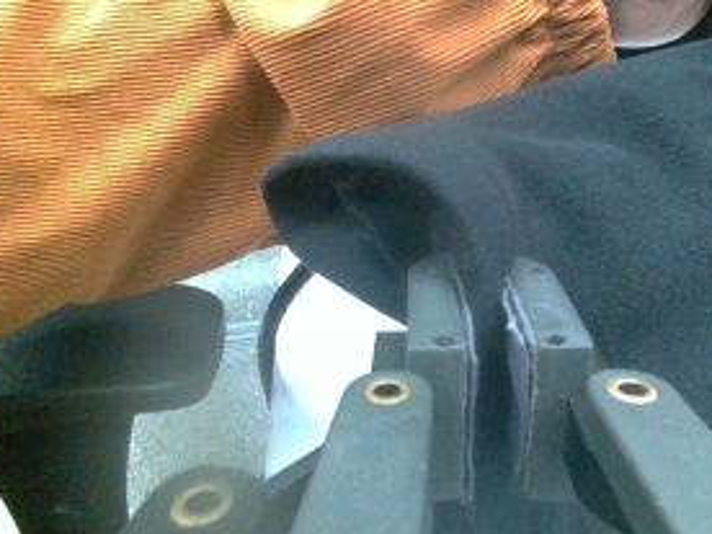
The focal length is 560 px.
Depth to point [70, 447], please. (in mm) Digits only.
351
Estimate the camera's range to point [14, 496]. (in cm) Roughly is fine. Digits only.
37
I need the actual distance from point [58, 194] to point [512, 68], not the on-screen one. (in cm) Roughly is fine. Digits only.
17
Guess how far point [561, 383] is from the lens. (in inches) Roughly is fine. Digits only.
3
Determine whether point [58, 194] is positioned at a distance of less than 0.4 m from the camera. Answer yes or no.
yes
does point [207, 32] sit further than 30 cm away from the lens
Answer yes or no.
no
